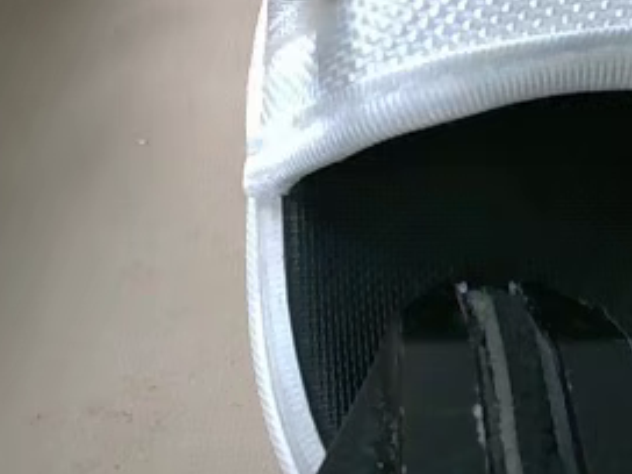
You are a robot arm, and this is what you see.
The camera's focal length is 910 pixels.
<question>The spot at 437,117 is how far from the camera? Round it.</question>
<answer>around 9 cm</answer>
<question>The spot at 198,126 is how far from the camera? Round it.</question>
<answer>around 15 cm</answer>
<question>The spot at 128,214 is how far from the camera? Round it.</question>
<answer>around 14 cm</answer>
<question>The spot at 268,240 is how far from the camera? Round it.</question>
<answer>around 10 cm</answer>
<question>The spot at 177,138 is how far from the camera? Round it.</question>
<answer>around 15 cm</answer>
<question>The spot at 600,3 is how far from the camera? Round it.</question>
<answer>around 8 cm</answer>
